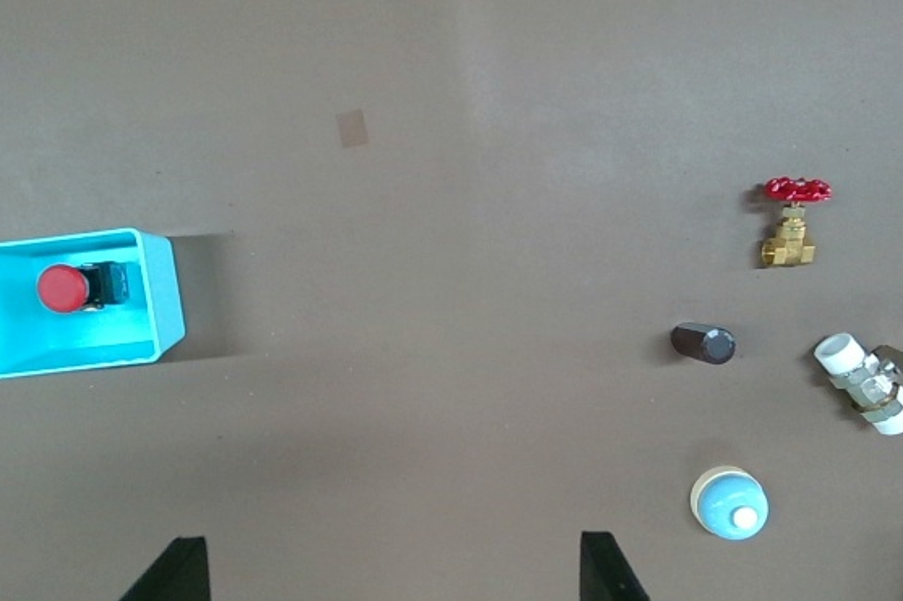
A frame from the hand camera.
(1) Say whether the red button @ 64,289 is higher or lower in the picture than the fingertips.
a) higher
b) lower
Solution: a)
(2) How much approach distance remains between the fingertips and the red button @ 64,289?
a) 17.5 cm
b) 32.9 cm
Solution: b)
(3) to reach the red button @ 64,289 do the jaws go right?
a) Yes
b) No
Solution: b)
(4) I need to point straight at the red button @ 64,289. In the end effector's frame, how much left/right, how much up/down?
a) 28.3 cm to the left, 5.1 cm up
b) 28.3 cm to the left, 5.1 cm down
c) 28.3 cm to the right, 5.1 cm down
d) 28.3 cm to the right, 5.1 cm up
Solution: a)
